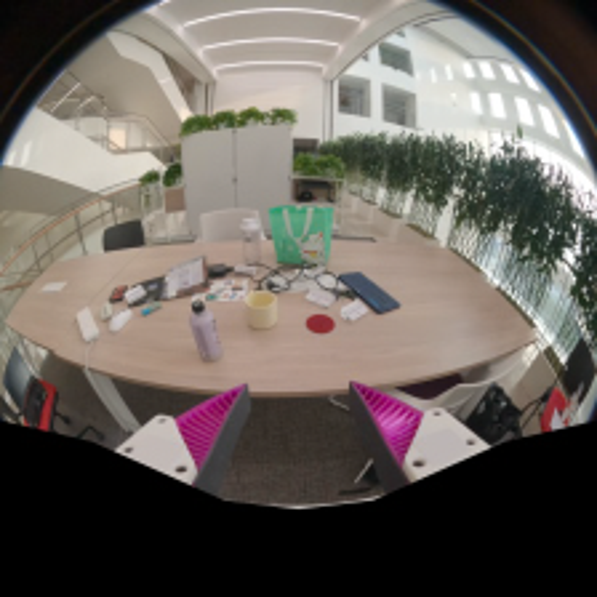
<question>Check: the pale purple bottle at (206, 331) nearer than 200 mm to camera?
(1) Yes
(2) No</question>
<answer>(2)</answer>
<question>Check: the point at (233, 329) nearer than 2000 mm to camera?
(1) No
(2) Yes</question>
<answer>(2)</answer>
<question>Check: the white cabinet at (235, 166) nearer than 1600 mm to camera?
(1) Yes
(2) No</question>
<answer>(2)</answer>
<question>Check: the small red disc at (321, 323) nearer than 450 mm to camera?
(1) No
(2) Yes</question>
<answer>(1)</answer>
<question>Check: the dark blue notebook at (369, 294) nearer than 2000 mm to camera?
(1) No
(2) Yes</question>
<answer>(2)</answer>
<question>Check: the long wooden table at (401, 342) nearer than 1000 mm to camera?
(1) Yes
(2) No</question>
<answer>(1)</answer>
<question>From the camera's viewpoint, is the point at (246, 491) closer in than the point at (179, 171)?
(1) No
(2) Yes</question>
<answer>(2)</answer>
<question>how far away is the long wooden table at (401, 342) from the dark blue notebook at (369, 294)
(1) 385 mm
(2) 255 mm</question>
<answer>(2)</answer>
